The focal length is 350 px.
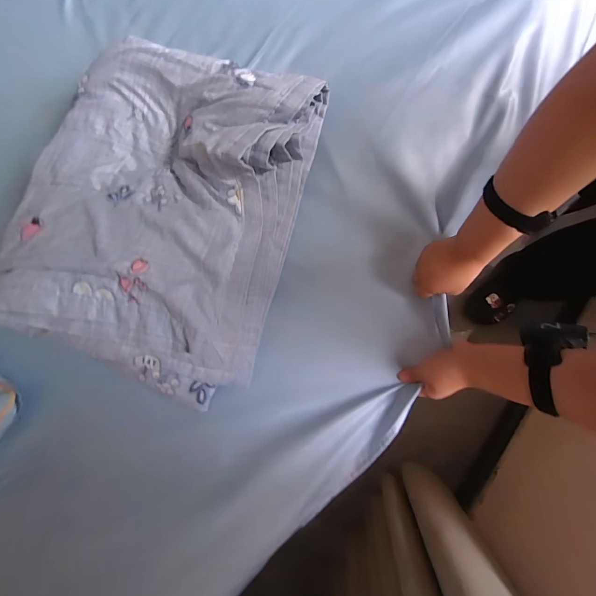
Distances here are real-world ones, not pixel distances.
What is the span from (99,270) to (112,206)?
10.2 centimetres

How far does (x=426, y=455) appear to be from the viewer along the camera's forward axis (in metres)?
0.922

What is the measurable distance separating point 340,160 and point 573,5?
20.76 inches

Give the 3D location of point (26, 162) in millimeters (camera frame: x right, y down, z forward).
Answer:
(-656, -337, 874)

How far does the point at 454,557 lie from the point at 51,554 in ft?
1.800

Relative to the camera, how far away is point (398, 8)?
1.875ft

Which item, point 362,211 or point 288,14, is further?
point 288,14

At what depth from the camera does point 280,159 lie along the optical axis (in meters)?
0.518

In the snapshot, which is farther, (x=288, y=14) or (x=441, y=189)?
(x=288, y=14)

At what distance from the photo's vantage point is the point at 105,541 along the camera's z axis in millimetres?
543

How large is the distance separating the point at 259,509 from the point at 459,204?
51.9 cm

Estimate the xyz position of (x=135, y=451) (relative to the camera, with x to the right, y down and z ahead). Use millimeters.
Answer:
(-231, 215, 564)

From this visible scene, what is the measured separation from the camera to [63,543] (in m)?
0.543

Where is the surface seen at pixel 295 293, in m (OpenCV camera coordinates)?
(0.000, -0.011, 0.542)

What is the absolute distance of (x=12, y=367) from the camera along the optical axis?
587 mm

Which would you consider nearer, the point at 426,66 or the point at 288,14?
the point at 426,66

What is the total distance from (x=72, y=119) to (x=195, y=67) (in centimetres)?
21.1

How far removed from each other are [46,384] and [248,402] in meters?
0.310

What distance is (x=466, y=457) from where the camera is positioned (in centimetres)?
90.8

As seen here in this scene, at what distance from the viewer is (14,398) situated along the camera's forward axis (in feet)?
1.812

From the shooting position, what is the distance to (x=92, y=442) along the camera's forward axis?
1.878ft
